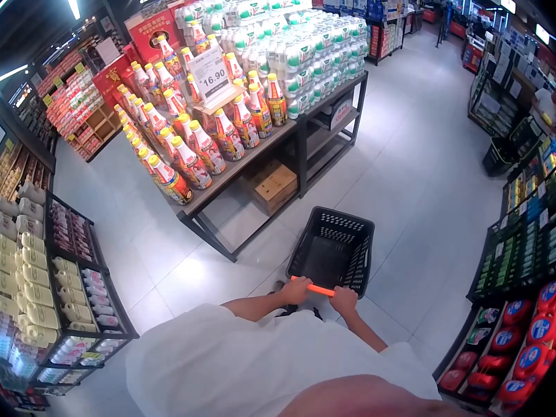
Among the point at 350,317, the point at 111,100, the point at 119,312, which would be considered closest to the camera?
the point at 350,317

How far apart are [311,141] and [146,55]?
1.296 m

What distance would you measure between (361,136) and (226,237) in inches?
63.31

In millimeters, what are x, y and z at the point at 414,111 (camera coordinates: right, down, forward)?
(1686, -1138, 2026)

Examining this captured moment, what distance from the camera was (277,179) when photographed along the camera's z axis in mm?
1544

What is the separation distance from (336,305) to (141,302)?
173.1 centimetres

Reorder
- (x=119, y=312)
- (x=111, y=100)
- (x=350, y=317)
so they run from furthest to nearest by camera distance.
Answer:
(x=119, y=312) > (x=111, y=100) > (x=350, y=317)

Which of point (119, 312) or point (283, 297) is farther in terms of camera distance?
point (119, 312)

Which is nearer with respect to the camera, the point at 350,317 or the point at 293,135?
the point at 350,317

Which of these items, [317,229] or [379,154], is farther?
[379,154]

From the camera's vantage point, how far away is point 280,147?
4.634 ft

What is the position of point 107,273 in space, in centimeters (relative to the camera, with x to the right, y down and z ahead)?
(-178.3, 72.3, 166.5)

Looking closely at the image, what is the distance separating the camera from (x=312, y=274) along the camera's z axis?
139.9 cm

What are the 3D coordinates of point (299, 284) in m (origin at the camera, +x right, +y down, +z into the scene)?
(0.074, 0.254, 0.689)

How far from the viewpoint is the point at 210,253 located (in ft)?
5.577

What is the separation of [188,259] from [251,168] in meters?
0.937

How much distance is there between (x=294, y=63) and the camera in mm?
769

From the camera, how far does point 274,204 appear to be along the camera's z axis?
158.6cm

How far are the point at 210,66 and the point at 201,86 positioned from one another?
85 mm

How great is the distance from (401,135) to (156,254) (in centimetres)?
272.1

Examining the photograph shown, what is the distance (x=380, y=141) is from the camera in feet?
6.247

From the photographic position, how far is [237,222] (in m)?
1.760

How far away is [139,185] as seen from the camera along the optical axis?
6.860ft
